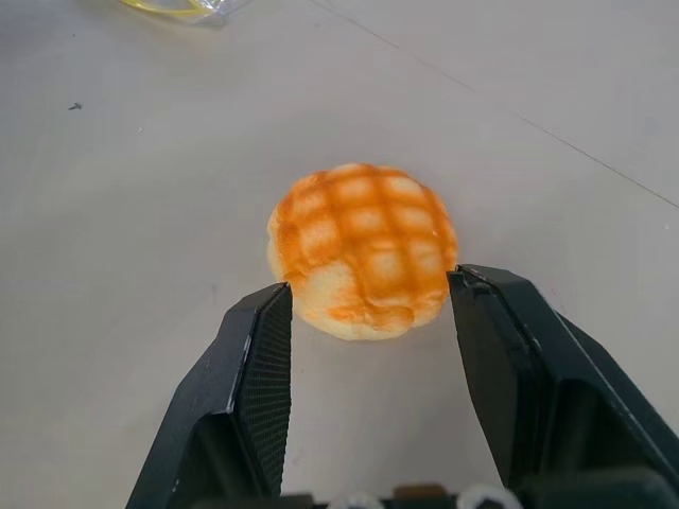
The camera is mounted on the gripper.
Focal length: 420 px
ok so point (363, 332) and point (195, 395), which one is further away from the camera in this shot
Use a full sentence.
Comparing point (195, 395) and point (363, 332), the more distant object is point (363, 332).
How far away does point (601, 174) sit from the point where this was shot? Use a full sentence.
Point (601, 174) lies at roughly 25.6 centimeters from the camera.
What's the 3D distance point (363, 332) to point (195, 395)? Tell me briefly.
Straight-line distance, point (363, 332) to point (195, 395): 12.7 centimeters.
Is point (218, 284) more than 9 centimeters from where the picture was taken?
yep
